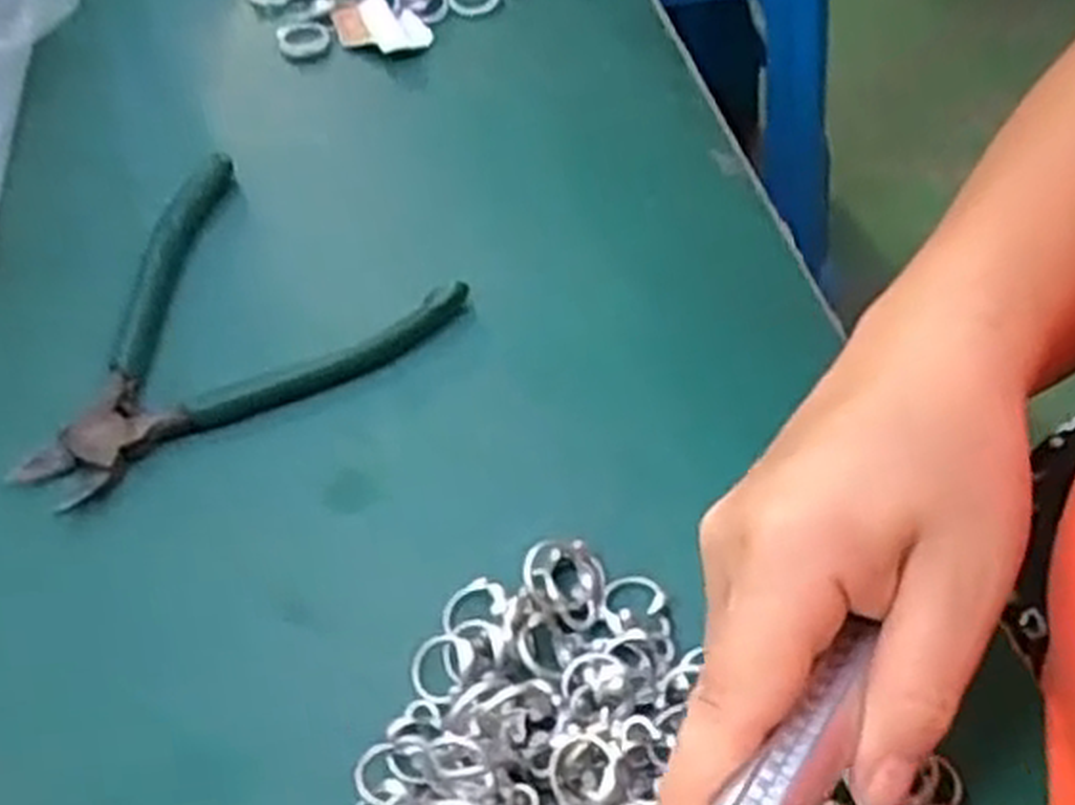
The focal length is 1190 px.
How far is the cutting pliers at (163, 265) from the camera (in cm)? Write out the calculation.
Edge pixels: (222, 157), (33, 488)
Real size parallel to the image plane ≈ 13.3 cm
Apparent size = √((222 − 33)² + (488 − 157)²) = 381 px
Depth = focal length × real size ÷ apparent size = 1190 × 13.3 ÷ 381 = 41.5 cm
